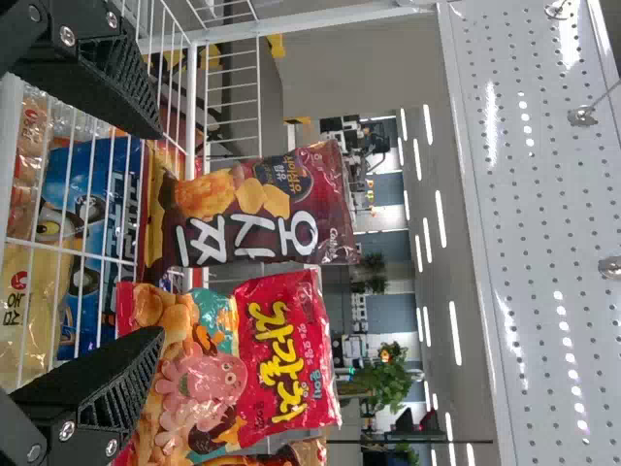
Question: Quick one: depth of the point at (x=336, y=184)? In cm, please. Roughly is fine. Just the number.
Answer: 46

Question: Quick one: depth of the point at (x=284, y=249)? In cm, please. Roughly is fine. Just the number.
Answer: 41

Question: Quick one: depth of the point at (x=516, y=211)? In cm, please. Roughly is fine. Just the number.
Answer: 41

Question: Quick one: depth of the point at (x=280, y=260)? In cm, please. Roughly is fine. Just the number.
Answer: 42

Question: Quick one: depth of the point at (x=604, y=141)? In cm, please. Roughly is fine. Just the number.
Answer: 41

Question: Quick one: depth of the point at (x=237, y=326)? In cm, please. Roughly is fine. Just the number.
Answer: 38

